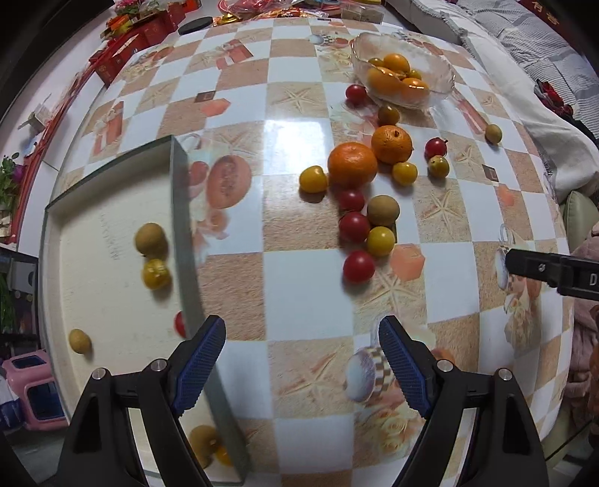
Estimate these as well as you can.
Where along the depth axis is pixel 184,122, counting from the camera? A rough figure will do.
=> 20cm.
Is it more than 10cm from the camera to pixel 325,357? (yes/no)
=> Yes.
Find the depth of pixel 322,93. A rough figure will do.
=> 21cm.
